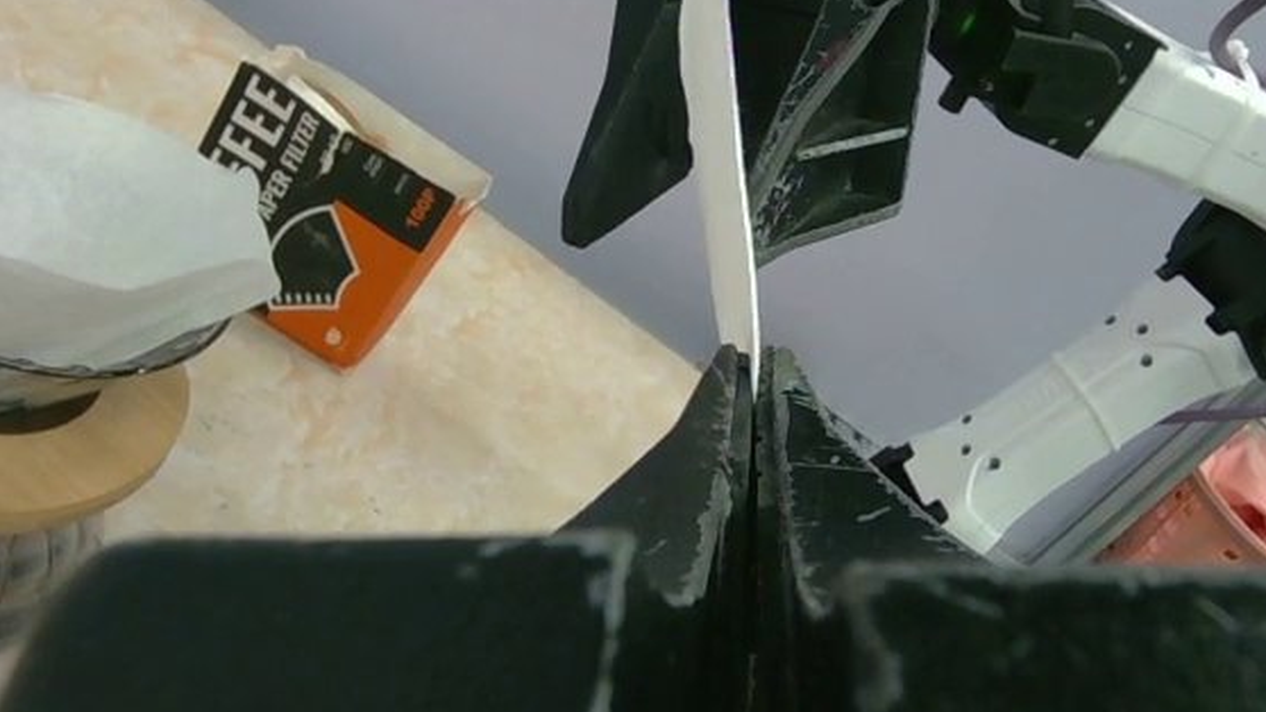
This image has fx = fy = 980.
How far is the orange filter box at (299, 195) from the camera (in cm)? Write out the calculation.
Real size ≈ 13.9 cm
Opposite edges: (208, 132), (423, 280)
Apparent size = √((423 − 208)² + (280 − 132)²) = 261 px
Distance from the camera = focal length × real size ÷ apparent size = 980 × 13.9 ÷ 261 = 52.2 cm
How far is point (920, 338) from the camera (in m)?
0.895
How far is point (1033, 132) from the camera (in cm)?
38.9
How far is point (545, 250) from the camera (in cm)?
86.9
